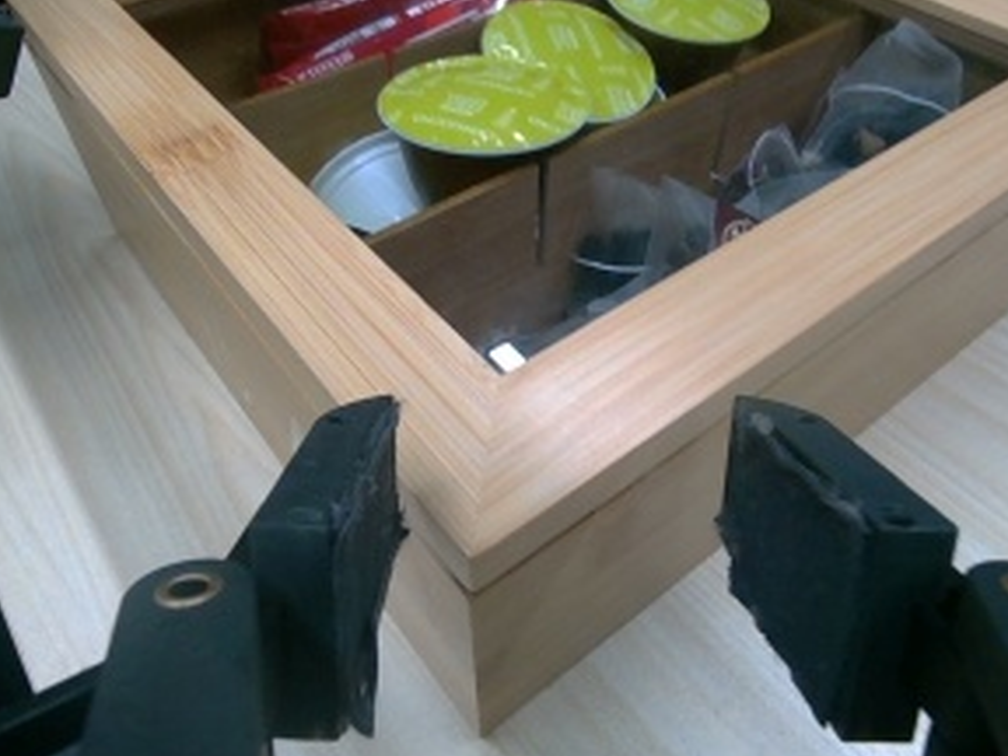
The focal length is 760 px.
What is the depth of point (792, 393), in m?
0.151
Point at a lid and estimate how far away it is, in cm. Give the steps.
Pixel: (477, 106)
Opposite edges: (379, 106), (586, 106)
Span in pixels = 586 - 379 = 207 px
Real span: about 5.1 cm
Distance from the camera = focal length * real span / span in pixels = 760 * 5.1 / 207 = 18.7 cm
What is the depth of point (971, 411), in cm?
23.1
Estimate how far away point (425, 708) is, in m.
0.176
